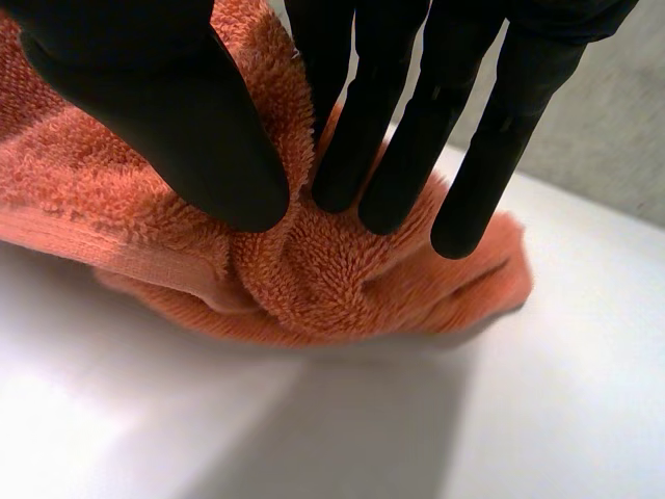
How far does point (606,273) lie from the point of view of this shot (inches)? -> 12.9
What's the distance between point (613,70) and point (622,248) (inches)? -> 9.6
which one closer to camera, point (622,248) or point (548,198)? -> point (622,248)
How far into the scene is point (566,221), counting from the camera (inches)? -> 16.9
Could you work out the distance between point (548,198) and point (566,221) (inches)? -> 3.3
